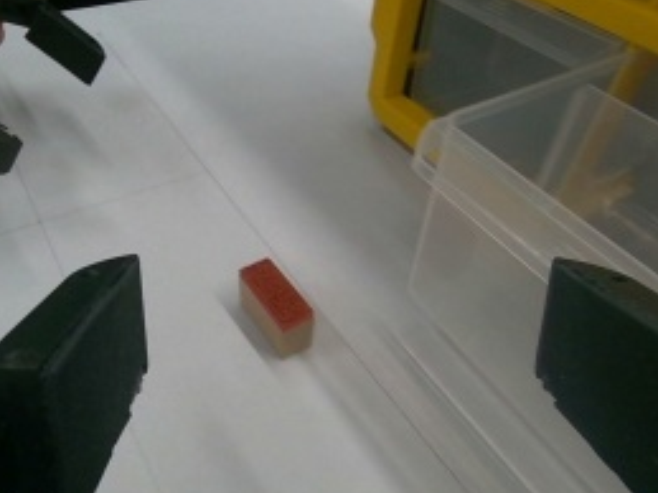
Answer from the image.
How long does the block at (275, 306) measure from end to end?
1.6 inches
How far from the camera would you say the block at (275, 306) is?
8.6 inches
